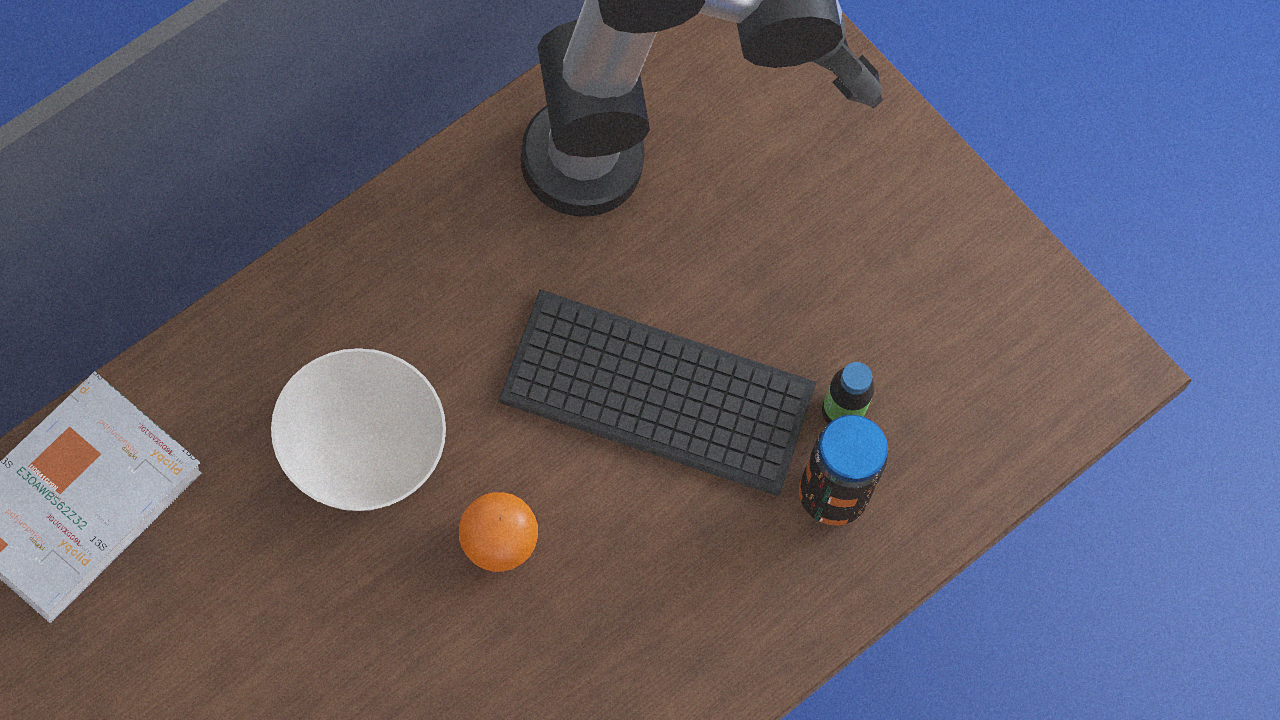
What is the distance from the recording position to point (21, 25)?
4053 millimetres

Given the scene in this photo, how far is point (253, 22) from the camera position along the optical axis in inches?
116.09

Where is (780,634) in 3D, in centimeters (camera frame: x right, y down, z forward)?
(14.0, 27.3, 290.1)

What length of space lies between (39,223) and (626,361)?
0.614 m

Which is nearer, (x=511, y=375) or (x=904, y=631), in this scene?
(x=511, y=375)

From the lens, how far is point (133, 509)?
112.51 inches

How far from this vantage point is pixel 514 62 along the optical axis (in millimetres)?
3528

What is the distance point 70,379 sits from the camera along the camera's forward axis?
3341 millimetres

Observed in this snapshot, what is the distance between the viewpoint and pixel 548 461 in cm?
295.0

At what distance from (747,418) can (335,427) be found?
418 millimetres

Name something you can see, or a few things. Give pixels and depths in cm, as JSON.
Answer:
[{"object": "keyboard", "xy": [658, 392], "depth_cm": 297.2}, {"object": "bowl", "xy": [358, 429], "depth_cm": 294.0}]

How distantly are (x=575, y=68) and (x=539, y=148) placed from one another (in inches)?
8.24

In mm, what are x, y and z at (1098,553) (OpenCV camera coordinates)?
(612, 258, 3894)

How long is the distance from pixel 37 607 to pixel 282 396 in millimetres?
313

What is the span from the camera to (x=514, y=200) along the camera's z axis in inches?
120.48

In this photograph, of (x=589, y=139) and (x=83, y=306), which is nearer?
(x=589, y=139)

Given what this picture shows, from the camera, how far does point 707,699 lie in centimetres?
286.8

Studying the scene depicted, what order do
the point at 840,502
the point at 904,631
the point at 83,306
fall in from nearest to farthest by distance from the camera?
1. the point at 840,502
2. the point at 83,306
3. the point at 904,631
